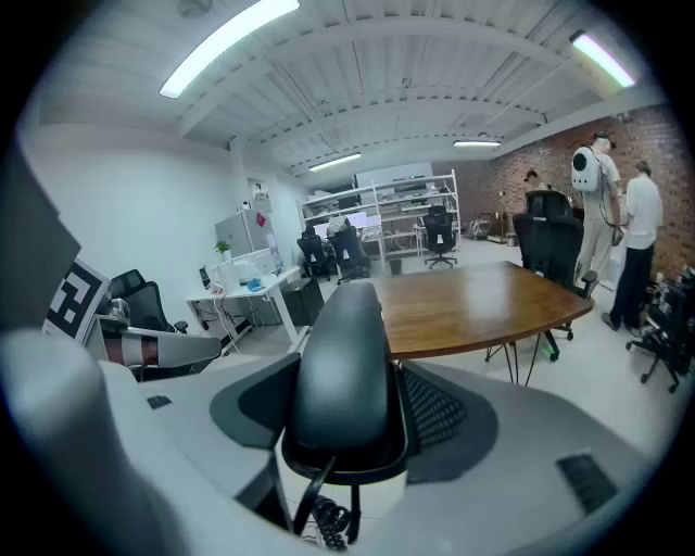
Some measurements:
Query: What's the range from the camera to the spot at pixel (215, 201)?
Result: 160.0cm
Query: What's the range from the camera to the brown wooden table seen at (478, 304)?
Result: 44.4cm
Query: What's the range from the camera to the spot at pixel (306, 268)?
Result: 371.6cm
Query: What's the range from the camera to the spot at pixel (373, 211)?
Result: 355.7cm
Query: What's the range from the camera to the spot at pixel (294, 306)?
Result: 167.8cm
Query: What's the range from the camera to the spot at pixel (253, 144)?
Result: 198.5cm
